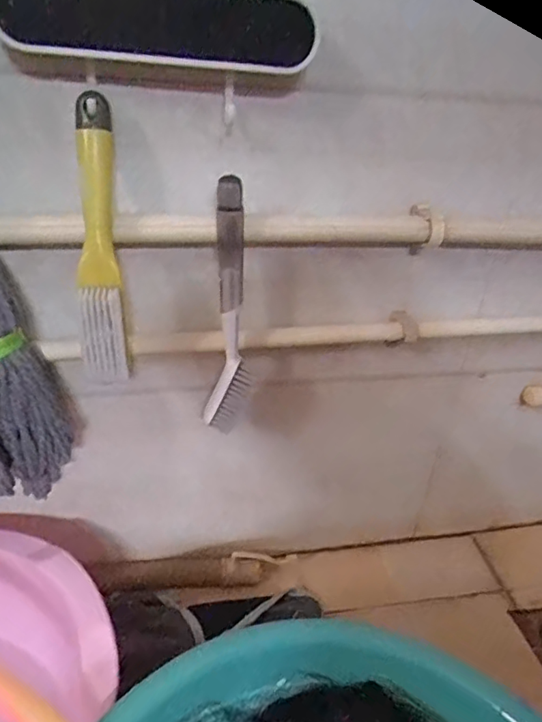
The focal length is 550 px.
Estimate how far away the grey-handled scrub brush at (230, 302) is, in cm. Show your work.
Edges: (240, 179), (224, 431)
True size parallel to the image plane ≈ 22.8 cm
Apparent size = √((240 - 224)² + (431 - 179)²) = 253 px
Depth = focal length · true size / apparent size = 550 · 22.8 / 253 = 49.6 cm
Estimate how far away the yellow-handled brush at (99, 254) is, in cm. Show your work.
Edges: (86, 91), (107, 382)
True size parallel to the image plane ≈ 23.2 cm
Apparent size = √((107 - 86)² + (382 - 91)²) = 292 px
Depth = focal length · true size / apparent size = 550 · 23.2 / 292 = 43.7 cm
